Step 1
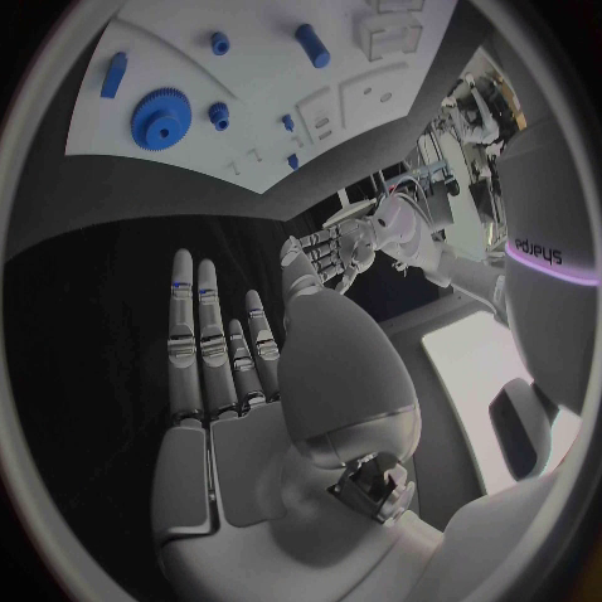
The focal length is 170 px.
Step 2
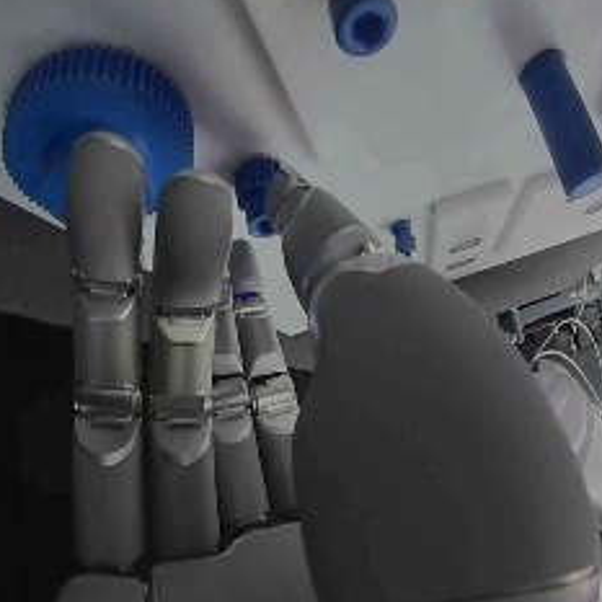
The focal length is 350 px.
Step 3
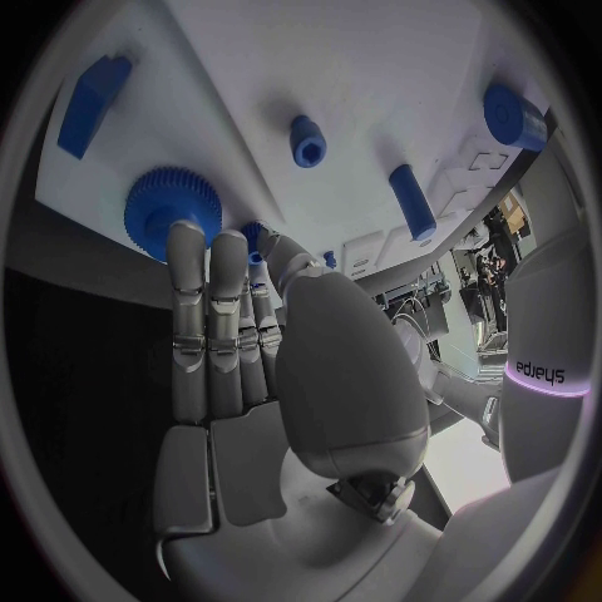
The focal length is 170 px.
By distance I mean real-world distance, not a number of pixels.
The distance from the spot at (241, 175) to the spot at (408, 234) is 8 in.
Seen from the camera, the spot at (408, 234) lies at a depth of 7 in.
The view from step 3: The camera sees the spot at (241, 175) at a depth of 3 in.
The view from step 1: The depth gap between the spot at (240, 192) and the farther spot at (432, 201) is 31 in.
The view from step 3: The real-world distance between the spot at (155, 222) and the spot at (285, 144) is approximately 3 in.
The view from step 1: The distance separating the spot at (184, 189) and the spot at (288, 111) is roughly 8 in.
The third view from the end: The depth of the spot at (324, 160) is 15 in.
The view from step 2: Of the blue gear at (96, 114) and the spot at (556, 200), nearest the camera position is the blue gear at (96, 114).
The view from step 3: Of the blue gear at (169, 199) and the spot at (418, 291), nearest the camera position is the blue gear at (169, 199).
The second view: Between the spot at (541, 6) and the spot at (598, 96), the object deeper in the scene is the spot at (598, 96).
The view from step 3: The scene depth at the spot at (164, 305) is 8 in.
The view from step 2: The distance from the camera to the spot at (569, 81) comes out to 3 in.
